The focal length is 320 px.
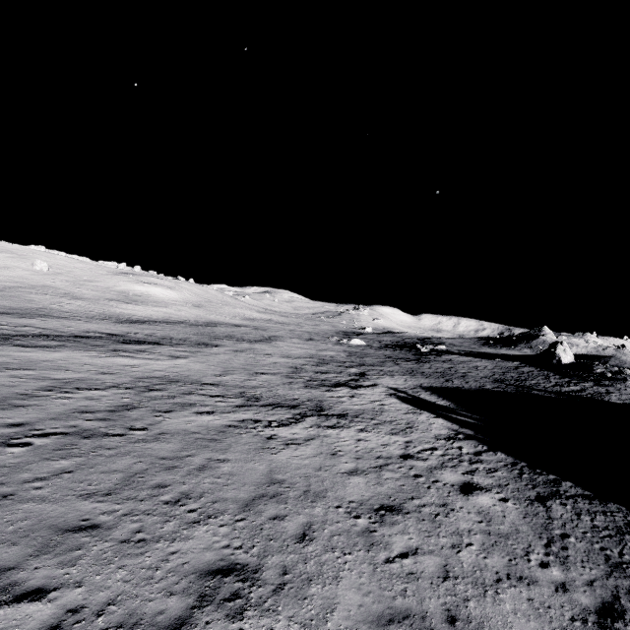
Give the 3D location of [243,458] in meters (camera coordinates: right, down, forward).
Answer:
(-3.02, 6.06, 13.33)

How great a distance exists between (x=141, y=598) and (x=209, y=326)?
178 feet

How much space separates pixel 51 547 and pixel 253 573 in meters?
4.93

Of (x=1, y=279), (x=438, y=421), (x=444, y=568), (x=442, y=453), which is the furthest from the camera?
(x=1, y=279)

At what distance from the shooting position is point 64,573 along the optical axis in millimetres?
7062

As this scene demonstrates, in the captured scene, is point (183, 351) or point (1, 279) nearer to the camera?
point (183, 351)

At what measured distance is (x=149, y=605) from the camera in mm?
6660

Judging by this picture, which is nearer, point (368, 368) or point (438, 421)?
point (438, 421)

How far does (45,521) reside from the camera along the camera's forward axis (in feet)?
27.6

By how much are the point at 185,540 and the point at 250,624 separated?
2.88 m

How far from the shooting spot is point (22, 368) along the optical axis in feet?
64.7

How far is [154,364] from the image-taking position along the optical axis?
2572 cm

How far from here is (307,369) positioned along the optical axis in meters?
33.9

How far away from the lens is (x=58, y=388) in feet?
57.6

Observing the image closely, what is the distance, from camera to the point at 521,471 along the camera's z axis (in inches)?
621

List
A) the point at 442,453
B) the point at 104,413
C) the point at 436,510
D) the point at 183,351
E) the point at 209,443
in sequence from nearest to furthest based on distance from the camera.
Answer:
the point at 436,510, the point at 209,443, the point at 104,413, the point at 442,453, the point at 183,351

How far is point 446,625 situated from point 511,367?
46.4 meters

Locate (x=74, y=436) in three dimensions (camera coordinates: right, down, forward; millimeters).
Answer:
(-9801, 4951, 12828)

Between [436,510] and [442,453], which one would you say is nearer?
[436,510]

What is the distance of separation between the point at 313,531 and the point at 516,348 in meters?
80.8

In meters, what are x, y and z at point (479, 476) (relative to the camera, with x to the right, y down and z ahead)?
(7.77, 7.63, 14.84)

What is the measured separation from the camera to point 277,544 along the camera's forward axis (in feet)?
29.2

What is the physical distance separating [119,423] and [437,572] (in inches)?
547
